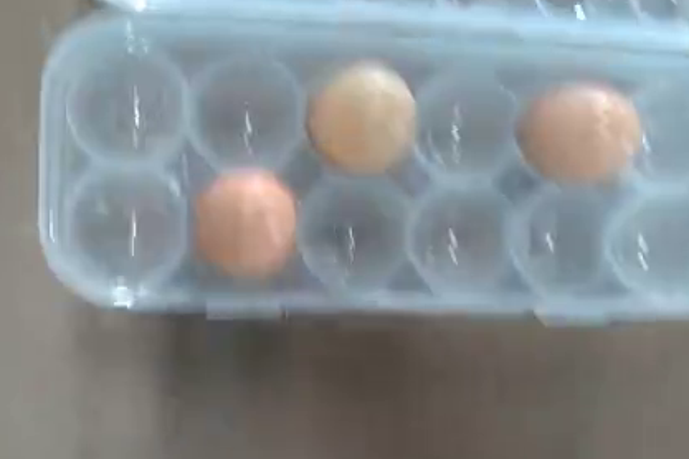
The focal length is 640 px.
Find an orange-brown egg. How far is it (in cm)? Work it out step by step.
Position in the image: (247, 212)
Endpoints: (246, 169), (246, 278)
Apparent size = 278 - 169 = 109 px
Actual size ≈ 4.4 cm
Distance from the camera = focal length × actual size / apparent size = 640 × 4.4 / 109 = 25.8 cm
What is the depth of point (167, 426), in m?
0.288
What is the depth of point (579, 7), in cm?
28.2
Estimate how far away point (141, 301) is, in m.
0.248
